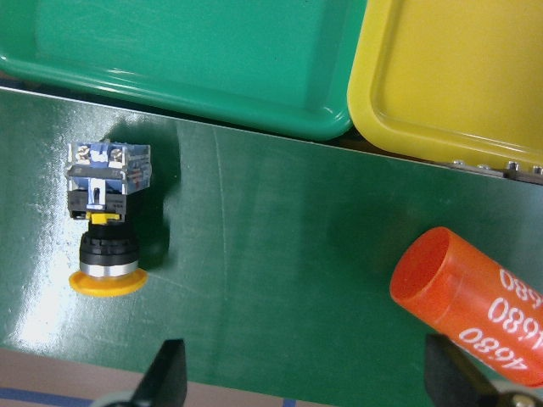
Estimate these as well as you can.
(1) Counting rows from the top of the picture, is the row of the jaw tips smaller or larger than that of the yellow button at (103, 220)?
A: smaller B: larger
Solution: B
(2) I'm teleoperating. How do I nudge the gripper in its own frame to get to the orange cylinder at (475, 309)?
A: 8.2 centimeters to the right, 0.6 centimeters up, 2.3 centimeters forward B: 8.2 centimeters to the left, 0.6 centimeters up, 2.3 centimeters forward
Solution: A
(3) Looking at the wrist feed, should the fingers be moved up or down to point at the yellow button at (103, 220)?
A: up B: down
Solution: A
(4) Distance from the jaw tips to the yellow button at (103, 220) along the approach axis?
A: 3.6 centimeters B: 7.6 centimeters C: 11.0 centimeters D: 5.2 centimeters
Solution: A
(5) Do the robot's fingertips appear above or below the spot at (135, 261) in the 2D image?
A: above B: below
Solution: B
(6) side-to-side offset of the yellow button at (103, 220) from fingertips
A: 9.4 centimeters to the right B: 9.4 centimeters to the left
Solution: B
